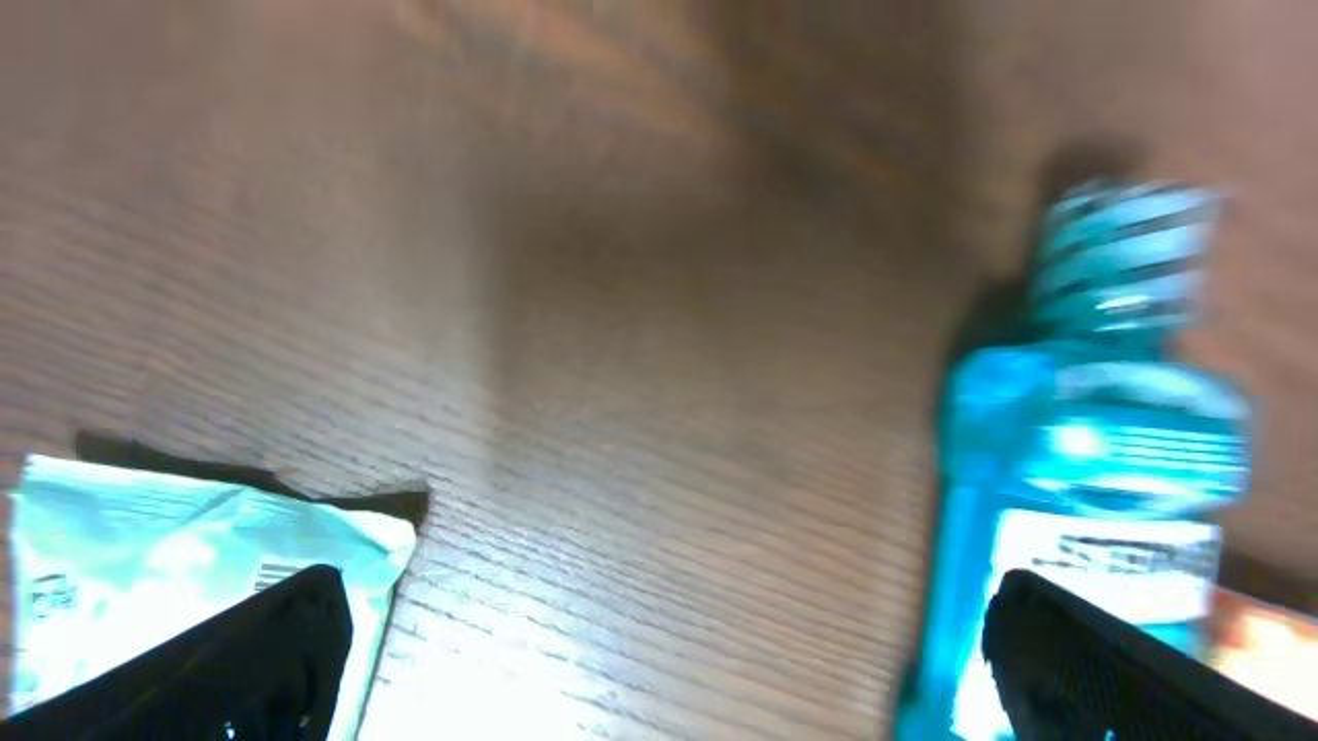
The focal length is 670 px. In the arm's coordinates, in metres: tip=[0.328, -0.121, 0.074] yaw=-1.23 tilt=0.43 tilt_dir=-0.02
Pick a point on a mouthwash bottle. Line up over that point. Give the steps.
Mouthwash bottle: pixel (1092, 431)
Where the gripper would land: (608, 480)
Gap right in the image ≈ 0.115 m
Gap up in the image ≈ 0.016 m
Image right, in the arm's axes = (cos(yaw), sin(yaw)) = (cos(-1.23), sin(-1.23)) = (0.334, -0.942)
Image up, in the arm's axes = (-sin(yaw), cos(yaw)) = (0.942, 0.334)
Move = gap right * image right + gap up * image up = 0.115 * (0.334, -0.942) + 0.016 * (0.942, 0.334) = (0.053, -0.103) m
Target = tip + move = (0.328, -0.121) + (0.053, -0.103) = (0.381, -0.224) m
Distance to move = sqrt(0.053^2 + (-0.103)^2) = 0.116 m
Lined up to begin with (within 0.02 m)? 0.116 >= 0.02, so no
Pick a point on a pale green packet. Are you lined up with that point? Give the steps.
Pale green packet: pixel (149, 548)
Where the gripper would land: (608, 480)
Gap right in the image ≈ -0.102 m
Gap up in the image ≈ -0.009 m
Image right, in the arm's axes = (cos(yaw), sin(yaw)) = (cos(-1.23), sin(-1.23)) = (0.334, -0.942)
Image up, in the arm's axes = (-sin(yaw), cos(yaw)) = (0.942, 0.334)
Move = gap right * image right + gap up * image up = -0.102 * (0.334, -0.942) + (-0.009) * (0.942, 0.334) = (-0.043, 0.093) m
Target = tip + move = (0.328, -0.121) + (-0.043, 0.093) = (0.285, -0.028) m
Distance to move = sqrt((-0.043)^2 + 0.093^2) = 0.102 m
Lined up (within 0.02 m)? 0.102 >= 0.02, so no
